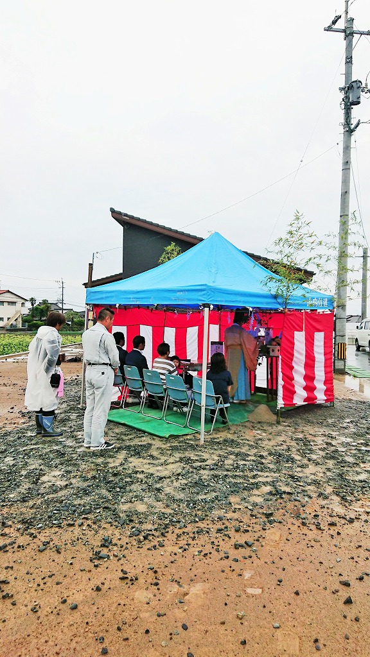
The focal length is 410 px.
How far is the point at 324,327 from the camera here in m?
7.27

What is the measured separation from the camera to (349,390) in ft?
33.2

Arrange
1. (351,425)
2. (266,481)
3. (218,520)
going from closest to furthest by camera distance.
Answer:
(218,520) → (266,481) → (351,425)

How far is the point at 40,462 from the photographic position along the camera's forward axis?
4547 mm

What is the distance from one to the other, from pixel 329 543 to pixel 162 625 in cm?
148

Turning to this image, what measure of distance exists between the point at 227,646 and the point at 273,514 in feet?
4.96

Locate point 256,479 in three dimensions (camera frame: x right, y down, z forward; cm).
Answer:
(73, 155, 419)

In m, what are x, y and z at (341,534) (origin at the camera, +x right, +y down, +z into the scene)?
(1.22, 1.61, 3.20)

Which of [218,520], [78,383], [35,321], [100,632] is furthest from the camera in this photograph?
[35,321]

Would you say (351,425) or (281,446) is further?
(351,425)

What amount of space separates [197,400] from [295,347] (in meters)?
1.98

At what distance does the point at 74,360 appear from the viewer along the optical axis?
15.6m

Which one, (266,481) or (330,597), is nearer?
(330,597)

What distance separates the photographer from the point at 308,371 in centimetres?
711

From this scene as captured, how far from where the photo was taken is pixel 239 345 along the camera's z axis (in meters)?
7.70

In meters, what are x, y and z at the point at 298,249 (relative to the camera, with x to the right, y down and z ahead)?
(1.87, -1.30, 6.77)

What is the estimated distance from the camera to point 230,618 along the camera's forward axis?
2.27m

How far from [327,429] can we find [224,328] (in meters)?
4.96

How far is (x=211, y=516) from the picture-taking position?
3.44 meters

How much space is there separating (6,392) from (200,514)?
7.04 m

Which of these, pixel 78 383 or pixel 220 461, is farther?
pixel 78 383

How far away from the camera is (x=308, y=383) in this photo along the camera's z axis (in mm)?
7121

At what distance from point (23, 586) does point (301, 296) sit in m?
5.85
